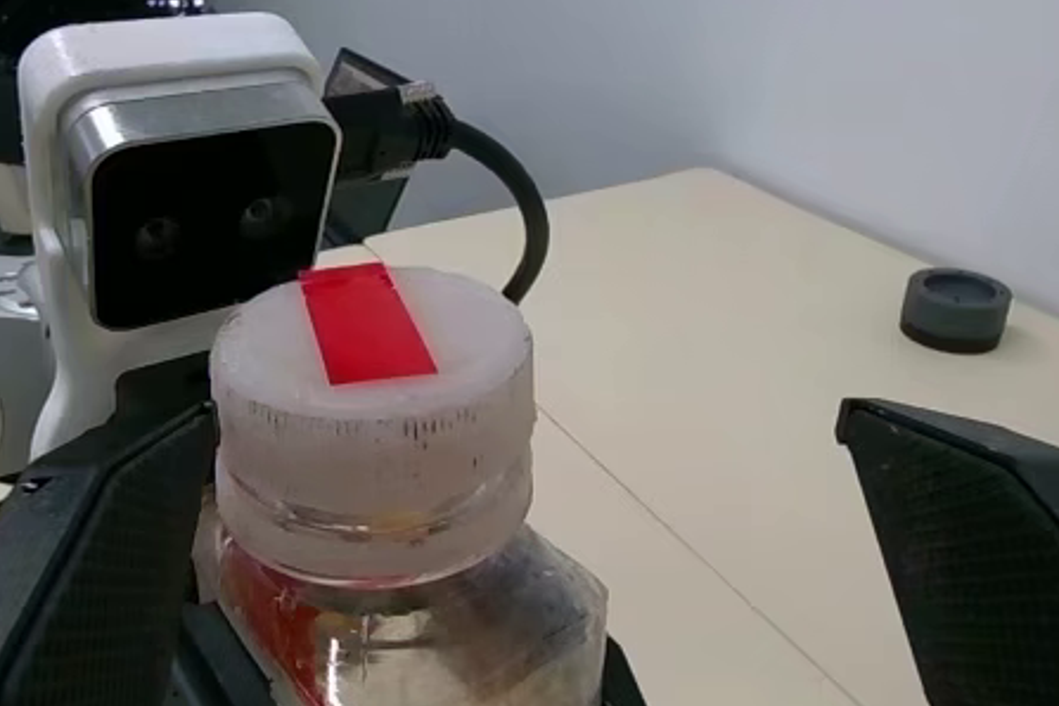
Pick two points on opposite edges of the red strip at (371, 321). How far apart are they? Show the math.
Physical size ≈ 1.2 cm
Opposite edges: (318, 338), (409, 310)
Size in the image = √((409 − 318)² + (338 − 310)²) = 95 px
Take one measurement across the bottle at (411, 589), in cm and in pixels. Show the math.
Physical size ≈ 5.1 cm
Opposite edges: (219, 589), (602, 589)
Size in the image = 602 − 219 = 383 px
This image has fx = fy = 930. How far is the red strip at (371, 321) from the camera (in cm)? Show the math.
Distance = focal length × physical size ÷ size in the image = 930 × 1.2 ÷ 95 = 11.7 cm
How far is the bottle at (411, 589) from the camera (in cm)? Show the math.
Distance = focal length × physical size ÷ size in the image = 930 × 5.1 ÷ 383 = 12.4 cm
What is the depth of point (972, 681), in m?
0.08
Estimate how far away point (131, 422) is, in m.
0.09
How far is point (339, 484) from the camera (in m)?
0.10
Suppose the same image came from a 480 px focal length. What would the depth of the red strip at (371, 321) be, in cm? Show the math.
Distance = focal length × physical size ÷ size in the image = 480 × 1.2 ÷ 95 = 6.1 cm
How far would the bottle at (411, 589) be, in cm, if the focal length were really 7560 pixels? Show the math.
Distance = focal length × physical size ÷ size in the image = 7560 × 5.1 ÷ 383 = 100.7 cm
